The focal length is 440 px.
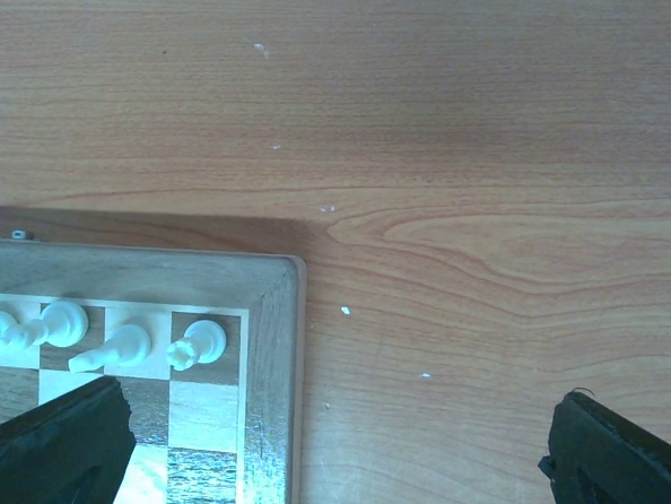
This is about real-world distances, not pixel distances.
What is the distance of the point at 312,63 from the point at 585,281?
15.8 centimetres

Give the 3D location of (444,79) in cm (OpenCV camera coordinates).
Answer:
(4.9, -7.8, 19.8)

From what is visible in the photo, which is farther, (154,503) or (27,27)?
(27,27)

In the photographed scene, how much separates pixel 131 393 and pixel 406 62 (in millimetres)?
191

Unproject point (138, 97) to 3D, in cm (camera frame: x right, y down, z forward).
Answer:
(-9.5, -7.4, 21.3)

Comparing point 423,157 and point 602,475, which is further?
point 423,157

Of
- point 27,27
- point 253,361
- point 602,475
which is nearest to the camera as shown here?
point 602,475

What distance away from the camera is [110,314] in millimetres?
192

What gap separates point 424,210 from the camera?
201 mm

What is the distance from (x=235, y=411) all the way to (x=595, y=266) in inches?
6.70

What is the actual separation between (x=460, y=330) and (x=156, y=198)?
0.515ft

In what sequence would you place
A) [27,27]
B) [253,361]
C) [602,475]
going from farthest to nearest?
[27,27]
[253,361]
[602,475]

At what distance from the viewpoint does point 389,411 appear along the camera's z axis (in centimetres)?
20.6

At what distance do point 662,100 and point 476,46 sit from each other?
8.4cm

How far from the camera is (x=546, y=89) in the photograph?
19.4 cm

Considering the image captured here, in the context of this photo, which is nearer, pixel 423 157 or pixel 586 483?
pixel 586 483

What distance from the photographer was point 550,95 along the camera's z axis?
194 millimetres

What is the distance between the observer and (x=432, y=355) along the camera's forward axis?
20.3cm

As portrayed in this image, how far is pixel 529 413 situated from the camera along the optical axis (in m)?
0.20

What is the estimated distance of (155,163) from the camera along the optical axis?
213mm

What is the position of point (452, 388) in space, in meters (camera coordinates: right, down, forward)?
(0.054, 0.063, 0.203)

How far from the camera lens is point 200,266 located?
0.615 feet

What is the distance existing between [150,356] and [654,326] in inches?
8.74
